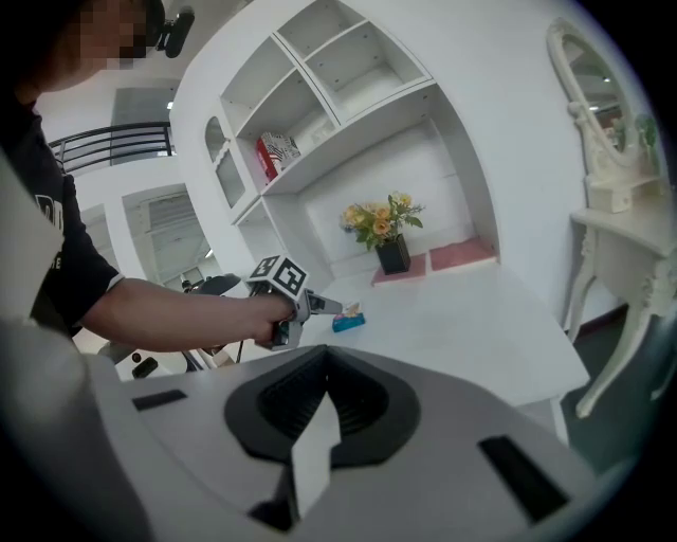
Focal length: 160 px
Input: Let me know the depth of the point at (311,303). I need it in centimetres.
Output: 29.5 centimetres
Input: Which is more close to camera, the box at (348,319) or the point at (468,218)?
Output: the box at (348,319)
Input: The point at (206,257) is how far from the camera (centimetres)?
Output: 414.7 centimetres
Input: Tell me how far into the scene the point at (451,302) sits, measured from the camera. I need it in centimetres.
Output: 32.2 centimetres
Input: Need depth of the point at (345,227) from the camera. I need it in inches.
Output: 25.7 inches
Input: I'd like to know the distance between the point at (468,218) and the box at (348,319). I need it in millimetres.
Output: 586 millimetres
